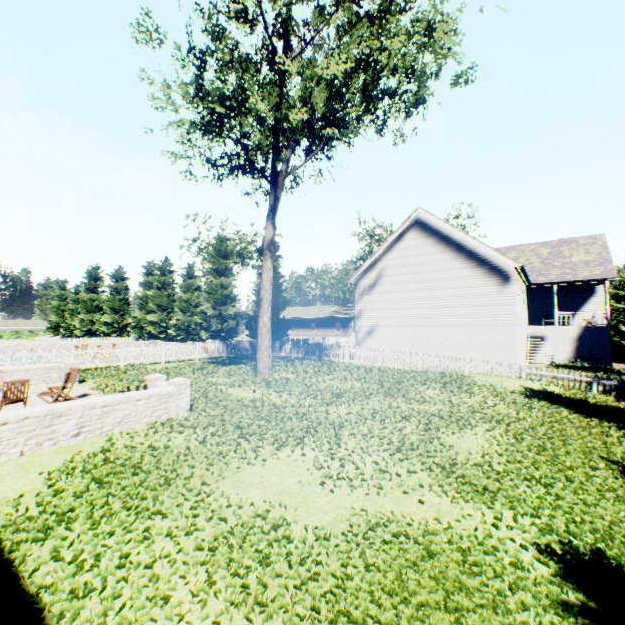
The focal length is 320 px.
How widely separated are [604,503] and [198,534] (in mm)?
6585

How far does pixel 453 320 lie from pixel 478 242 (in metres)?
4.82

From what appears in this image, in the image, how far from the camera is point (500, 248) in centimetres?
3145

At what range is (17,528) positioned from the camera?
13.2 ft

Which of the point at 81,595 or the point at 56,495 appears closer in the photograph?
the point at 81,595

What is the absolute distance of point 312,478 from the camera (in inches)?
226

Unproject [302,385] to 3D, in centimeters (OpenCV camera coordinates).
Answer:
(-42, 317, 1382)

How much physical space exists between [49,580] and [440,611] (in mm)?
4064

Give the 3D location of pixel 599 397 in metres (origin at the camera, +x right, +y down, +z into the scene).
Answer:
(12.17, 3.61, 13.48)

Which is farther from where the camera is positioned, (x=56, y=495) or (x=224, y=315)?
(x=224, y=315)

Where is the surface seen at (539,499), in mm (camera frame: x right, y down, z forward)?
(3861, 3182, 5409)

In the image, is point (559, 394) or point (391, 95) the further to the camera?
point (391, 95)

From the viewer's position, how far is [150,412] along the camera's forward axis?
8407 millimetres

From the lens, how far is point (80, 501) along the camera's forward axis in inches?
185

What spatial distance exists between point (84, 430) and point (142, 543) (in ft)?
14.7

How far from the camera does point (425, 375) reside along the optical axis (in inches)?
655

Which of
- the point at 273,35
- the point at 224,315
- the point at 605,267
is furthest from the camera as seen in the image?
the point at 224,315

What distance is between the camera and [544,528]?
465 centimetres

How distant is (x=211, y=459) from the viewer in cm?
618

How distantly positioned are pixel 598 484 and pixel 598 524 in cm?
156

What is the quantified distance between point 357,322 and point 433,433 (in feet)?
52.2

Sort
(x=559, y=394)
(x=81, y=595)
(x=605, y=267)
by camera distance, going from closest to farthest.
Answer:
1. (x=81, y=595)
2. (x=559, y=394)
3. (x=605, y=267)

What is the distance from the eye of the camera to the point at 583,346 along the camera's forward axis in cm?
2370
